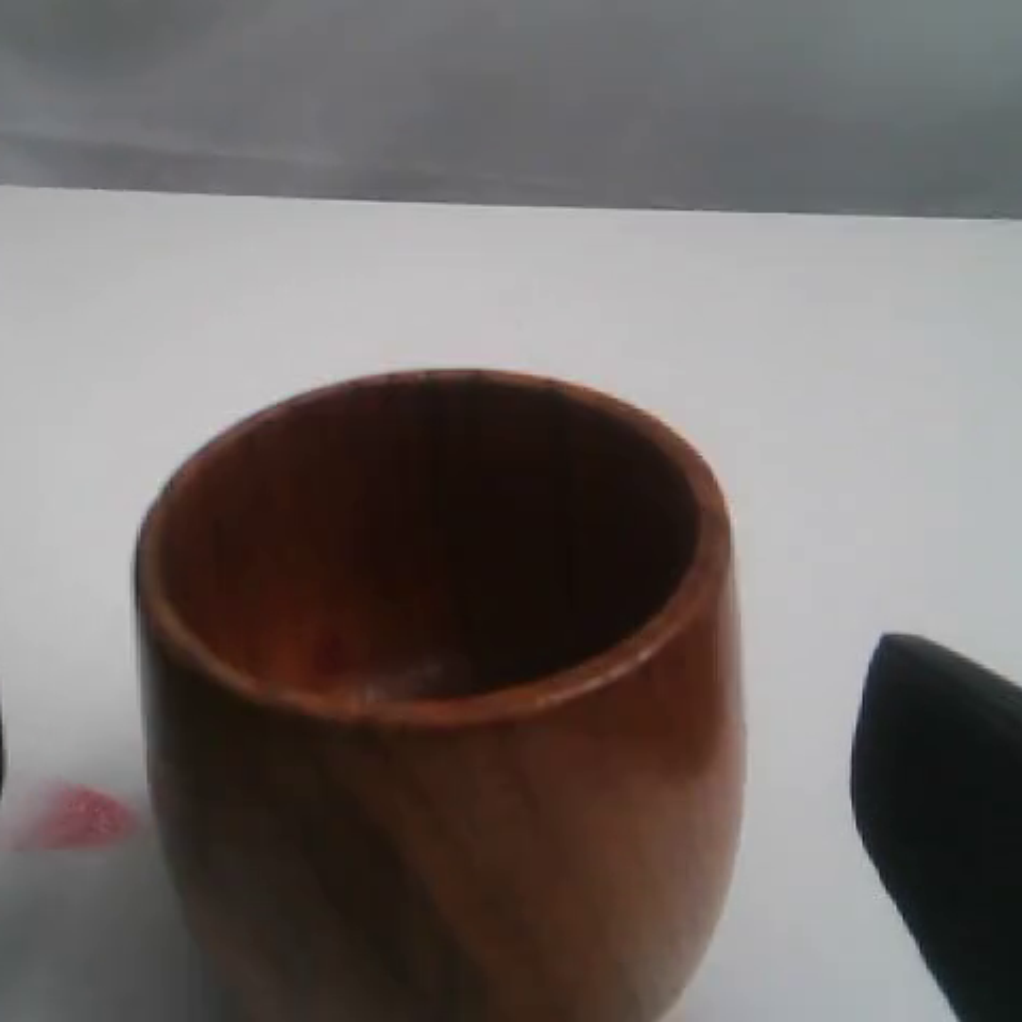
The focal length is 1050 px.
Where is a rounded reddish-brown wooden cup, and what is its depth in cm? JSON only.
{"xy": [433, 852], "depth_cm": 9.7}
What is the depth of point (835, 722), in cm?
19.2
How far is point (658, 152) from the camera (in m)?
0.510
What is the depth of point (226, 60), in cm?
57.0
